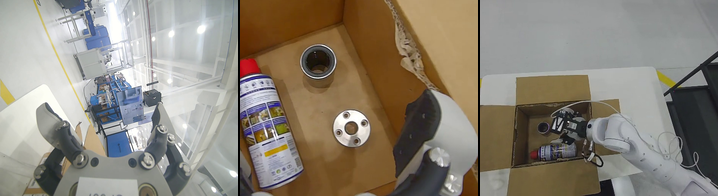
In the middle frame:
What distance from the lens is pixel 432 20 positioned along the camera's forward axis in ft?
0.60

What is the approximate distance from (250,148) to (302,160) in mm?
90

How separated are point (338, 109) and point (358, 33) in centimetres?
13.1

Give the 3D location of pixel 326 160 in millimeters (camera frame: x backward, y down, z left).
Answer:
(-297, 103, 57)

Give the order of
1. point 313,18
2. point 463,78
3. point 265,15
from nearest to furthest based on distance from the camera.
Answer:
1. point 463,78
2. point 265,15
3. point 313,18

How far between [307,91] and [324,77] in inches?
2.94

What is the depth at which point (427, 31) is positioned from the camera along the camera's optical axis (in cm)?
18.2

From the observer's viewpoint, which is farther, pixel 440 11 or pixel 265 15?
pixel 265 15

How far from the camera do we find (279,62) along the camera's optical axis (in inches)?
12.21

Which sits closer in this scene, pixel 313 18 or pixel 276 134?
pixel 276 134

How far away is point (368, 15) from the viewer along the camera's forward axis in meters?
0.24

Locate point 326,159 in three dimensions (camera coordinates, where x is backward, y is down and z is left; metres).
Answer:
(-0.298, 0.102, 0.056)

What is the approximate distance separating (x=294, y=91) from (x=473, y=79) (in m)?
0.25

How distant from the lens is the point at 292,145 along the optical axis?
0.25m

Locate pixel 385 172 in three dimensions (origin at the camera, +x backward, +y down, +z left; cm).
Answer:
(-31.1, 12.0, -3.9)

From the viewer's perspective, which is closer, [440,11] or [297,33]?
[440,11]

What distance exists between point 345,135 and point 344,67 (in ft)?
0.39

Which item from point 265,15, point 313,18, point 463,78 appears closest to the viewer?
point 463,78

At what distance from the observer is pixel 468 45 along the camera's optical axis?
182 mm

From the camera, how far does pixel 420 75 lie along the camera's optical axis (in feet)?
0.63

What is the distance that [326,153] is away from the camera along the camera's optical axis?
0.30 m

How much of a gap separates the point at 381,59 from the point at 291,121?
0.582 ft

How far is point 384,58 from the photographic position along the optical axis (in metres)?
0.25
